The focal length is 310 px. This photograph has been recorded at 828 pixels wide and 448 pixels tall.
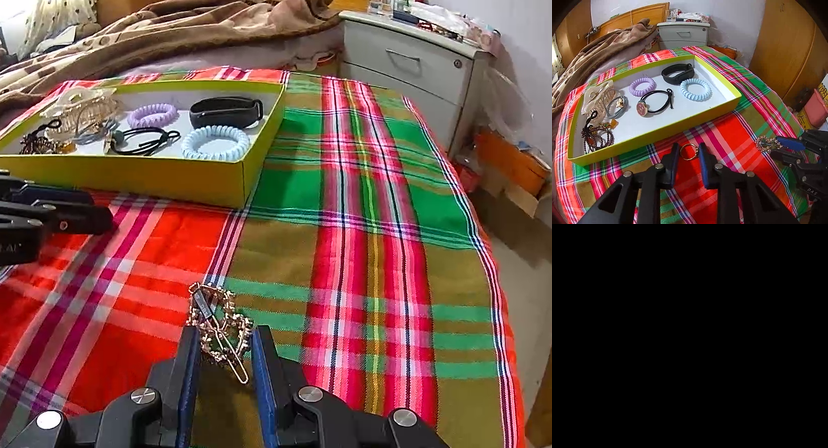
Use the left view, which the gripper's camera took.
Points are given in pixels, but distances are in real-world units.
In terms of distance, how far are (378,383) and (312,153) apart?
17.5 centimetres

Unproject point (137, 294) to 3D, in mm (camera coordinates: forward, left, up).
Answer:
(141, 69, -35)

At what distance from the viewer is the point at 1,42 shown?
131.5 centimetres

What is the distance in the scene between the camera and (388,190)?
211 mm

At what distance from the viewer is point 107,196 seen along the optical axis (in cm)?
19.5

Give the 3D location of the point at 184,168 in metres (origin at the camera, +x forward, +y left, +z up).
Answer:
(0.173, 0.052, 0.033)

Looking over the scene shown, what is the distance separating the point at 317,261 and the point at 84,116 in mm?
277

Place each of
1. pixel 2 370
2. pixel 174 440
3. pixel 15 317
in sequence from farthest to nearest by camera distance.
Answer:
pixel 15 317 > pixel 2 370 > pixel 174 440

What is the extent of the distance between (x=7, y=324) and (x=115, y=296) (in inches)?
2.73

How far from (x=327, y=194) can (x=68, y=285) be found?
0.17m

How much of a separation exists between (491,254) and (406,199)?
7.3cm

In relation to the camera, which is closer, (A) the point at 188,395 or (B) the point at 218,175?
(A) the point at 188,395

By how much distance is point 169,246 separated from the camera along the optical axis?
0.16m

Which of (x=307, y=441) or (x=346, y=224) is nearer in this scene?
(x=307, y=441)

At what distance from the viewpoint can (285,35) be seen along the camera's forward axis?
26.79 inches

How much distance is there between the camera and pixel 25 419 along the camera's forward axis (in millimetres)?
82

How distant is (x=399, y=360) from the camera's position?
124 mm

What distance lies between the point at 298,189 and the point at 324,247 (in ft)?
0.17

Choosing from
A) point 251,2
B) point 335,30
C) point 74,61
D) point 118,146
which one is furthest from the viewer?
point 251,2

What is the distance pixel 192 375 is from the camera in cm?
8.1

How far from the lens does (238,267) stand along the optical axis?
0.16 meters

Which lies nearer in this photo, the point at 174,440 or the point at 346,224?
the point at 174,440

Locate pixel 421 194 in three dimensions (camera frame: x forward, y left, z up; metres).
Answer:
(0.210, -0.107, 0.023)
